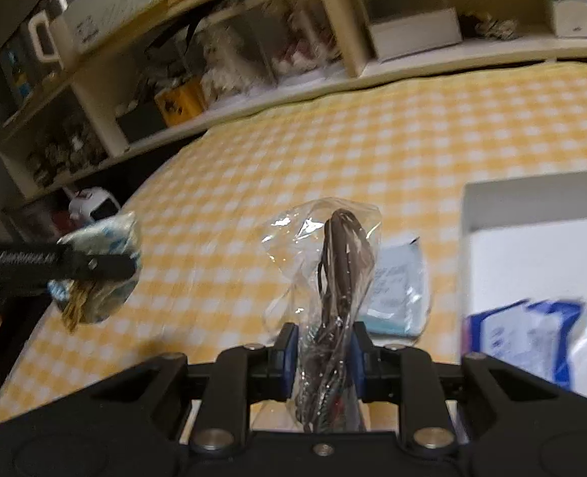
How much distance separates the camera from the white face mask at pixel 399,292? Roughly 0.294 metres
What's the range from the camera to the white open box at pixel 571,191? Roughly 0.257 metres
Could you estimate how much farther the spot at pixel 442,66 is from the camera than the spot at pixel 70,374? Roughly 0.196 metres
